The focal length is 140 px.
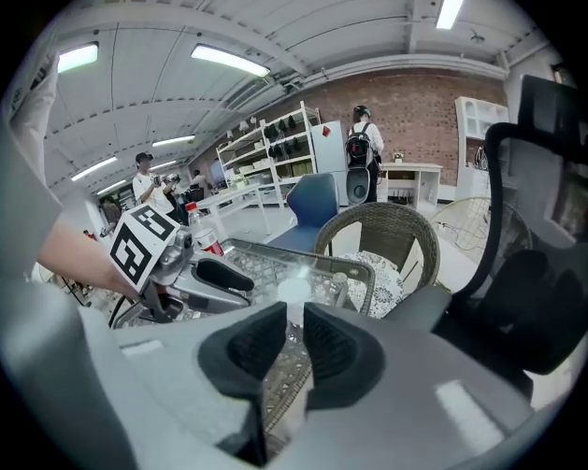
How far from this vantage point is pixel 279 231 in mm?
2258

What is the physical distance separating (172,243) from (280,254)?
0.321 m

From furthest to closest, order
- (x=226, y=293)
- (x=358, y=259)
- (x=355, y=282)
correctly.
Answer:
(x=358, y=259) → (x=355, y=282) → (x=226, y=293)

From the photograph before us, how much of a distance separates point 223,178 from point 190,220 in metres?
4.702

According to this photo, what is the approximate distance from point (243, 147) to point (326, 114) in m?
2.522

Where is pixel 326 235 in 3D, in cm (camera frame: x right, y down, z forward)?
(17.6, 0.0, 74.0)

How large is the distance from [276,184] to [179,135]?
3.593 meters

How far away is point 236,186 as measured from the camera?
5.404 feet

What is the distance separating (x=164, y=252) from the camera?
137mm

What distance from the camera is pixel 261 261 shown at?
1.477 feet

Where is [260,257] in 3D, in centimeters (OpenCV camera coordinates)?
(-11.5, 7.7, 46.8)

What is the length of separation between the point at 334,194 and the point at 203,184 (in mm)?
4138

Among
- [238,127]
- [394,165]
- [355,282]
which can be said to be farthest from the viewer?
[238,127]

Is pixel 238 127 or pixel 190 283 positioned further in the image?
pixel 238 127

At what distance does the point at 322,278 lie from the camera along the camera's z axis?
1.098ft

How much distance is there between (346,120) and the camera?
2.141 meters

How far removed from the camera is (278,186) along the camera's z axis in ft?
9.945

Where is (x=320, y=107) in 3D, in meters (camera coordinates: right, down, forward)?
(0.535, -2.579, 2.210)

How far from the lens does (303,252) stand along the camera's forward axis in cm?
41.8

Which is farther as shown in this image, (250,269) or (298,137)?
(298,137)

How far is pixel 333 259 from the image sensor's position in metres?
0.370

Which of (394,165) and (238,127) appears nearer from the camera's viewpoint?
(394,165)

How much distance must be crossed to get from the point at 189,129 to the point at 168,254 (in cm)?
501.8
